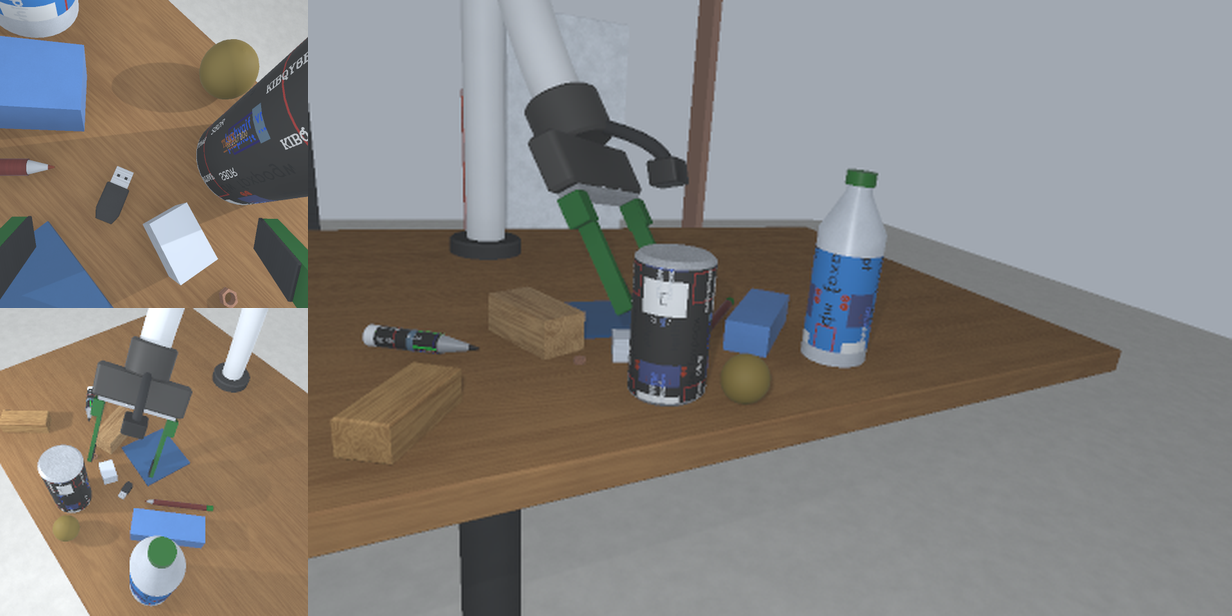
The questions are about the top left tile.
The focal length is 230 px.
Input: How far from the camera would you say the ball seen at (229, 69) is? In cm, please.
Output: 15.7 cm.
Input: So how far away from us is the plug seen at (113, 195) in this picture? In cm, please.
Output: 14.5 cm.
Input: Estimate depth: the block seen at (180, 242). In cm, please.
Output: 13.0 cm.
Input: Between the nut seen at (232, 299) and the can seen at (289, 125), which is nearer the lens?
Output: The can.
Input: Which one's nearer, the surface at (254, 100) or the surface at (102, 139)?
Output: The surface at (254, 100).
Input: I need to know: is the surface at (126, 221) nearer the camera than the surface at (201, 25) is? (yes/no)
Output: Yes.
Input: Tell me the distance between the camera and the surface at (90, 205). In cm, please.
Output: 14.7 cm.
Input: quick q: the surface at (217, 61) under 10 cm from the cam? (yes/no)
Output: No.
